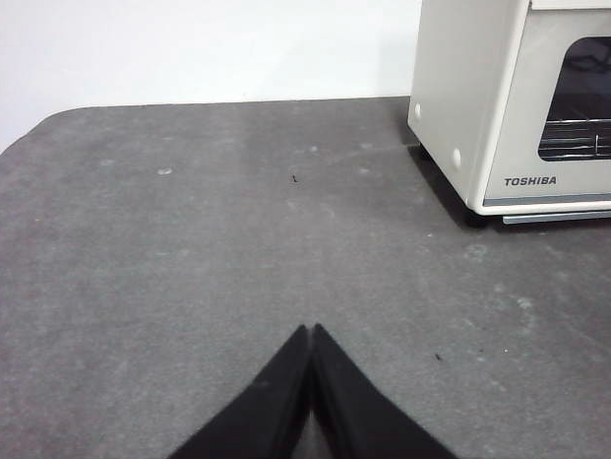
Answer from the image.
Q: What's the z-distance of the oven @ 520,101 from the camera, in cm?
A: 31 centimetres
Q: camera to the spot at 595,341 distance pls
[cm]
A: 28 centimetres
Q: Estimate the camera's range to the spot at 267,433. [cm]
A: 7 centimetres
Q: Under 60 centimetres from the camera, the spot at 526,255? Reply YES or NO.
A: YES
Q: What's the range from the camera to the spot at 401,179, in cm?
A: 47 centimetres
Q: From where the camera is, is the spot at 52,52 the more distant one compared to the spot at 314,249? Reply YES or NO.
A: YES
